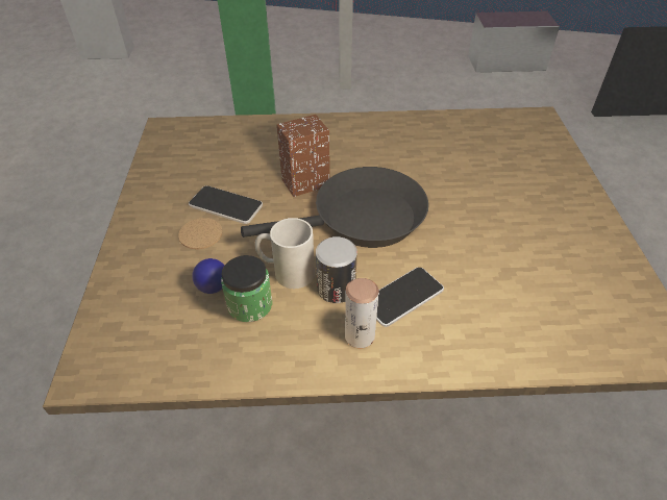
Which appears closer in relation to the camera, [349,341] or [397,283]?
[349,341]

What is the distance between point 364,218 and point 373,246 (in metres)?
0.09

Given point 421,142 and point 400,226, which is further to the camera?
point 421,142

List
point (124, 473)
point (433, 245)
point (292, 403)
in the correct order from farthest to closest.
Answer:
point (124, 473) → point (433, 245) → point (292, 403)

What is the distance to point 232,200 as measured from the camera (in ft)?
3.91

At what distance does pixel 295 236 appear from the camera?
3.367 ft

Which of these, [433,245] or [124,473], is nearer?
[433,245]

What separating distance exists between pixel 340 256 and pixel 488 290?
1.001 feet

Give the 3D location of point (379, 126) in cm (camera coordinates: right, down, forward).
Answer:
(12.3, -32.8, 140.8)

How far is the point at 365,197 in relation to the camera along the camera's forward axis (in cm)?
120.3

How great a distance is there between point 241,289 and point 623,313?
0.70 metres

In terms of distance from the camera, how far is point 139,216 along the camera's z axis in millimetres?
1169

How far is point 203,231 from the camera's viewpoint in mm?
1128

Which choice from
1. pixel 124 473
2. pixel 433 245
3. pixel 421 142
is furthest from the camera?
pixel 124 473

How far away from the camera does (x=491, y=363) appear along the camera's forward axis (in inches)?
35.70

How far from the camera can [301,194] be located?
1.22 metres

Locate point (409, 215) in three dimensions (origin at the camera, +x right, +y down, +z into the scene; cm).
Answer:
(16.5, -7.6, 116.1)

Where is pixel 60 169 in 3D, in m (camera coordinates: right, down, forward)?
(-1.335, -0.396, 2.601)

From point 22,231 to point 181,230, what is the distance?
5.089 feet

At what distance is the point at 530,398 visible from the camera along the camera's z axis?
5.704 feet

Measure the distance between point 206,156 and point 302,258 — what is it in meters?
0.50

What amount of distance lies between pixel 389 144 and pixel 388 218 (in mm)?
283

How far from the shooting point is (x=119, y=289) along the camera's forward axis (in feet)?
3.36
